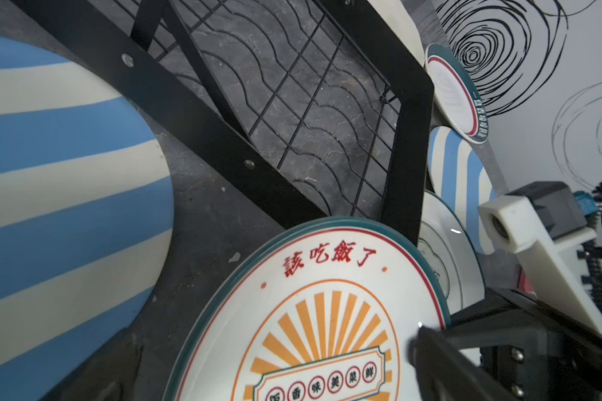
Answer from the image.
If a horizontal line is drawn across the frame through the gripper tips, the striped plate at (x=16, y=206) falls above it.
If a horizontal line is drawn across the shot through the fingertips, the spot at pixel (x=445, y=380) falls below it.
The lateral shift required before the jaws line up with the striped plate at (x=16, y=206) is 0.15 meters left.
